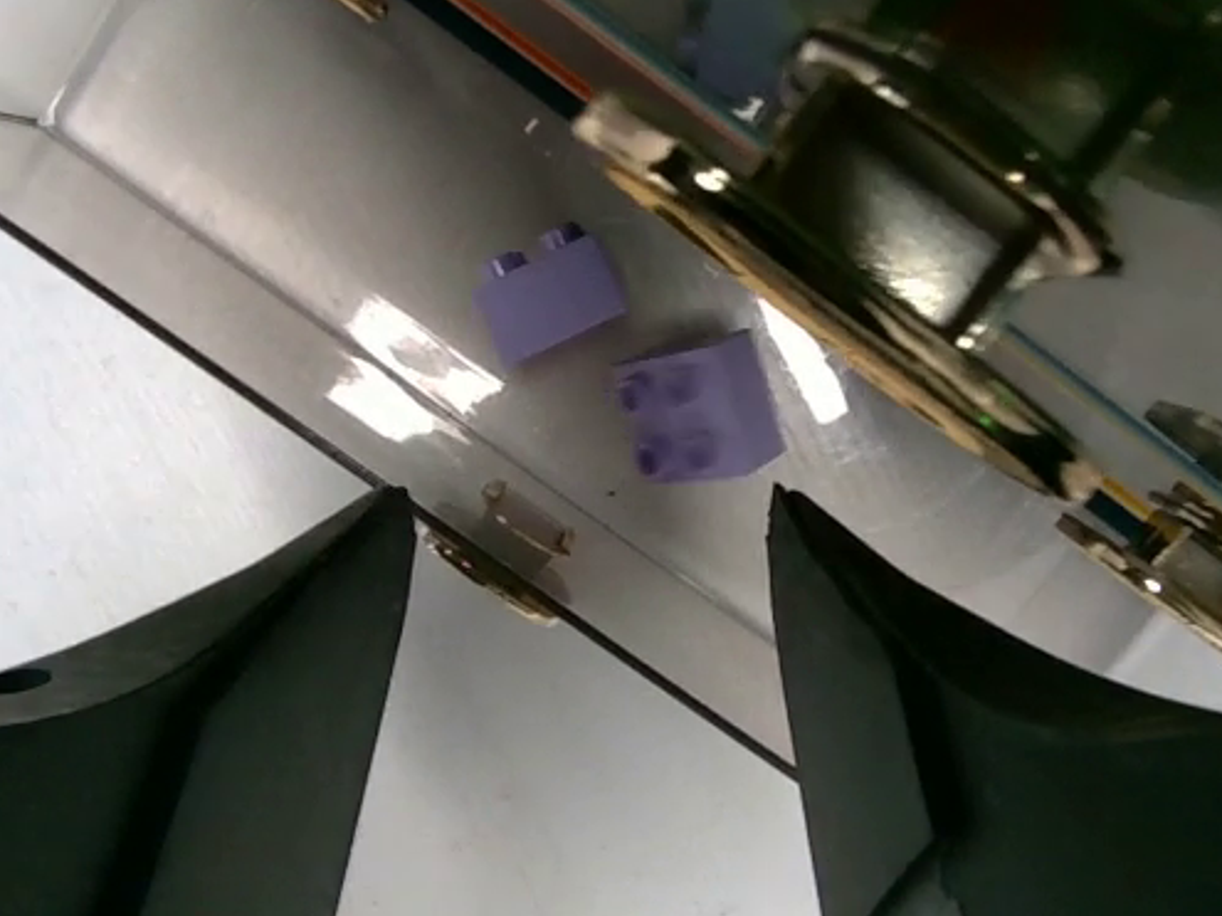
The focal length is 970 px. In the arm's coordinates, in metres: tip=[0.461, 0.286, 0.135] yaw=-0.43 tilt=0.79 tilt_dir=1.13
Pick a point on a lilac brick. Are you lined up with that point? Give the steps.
Lilac brick: pixel (697, 406)
Going straight down, the gripper lands at: (604, 423)
Error right in the picture: about 0.023 m
Error up in the picture: about 0.007 m
Picture right, in the arm's axes = (cos(yaw), sin(yaw)) = (cos(-0.43), sin(-0.43)) = (0.909, -0.417)
Picture up, in the arm's axes = (-sin(yaw), cos(yaw)) = (0.417, 0.909)
Move = error right * picture right + error up * picture up = 0.023 * (0.909, -0.417) + 0.007 * (0.417, 0.909) = (0.024, -0.003) m
Target = tip + move = (0.461, 0.286) + (0.024, -0.003) = (0.485, 0.283) m
Length of the move = sqrt(0.024^2 + (-0.003)^2) = 0.024 m
Lined up (within 0.02 m)? 0.024 >= 0.02, so no
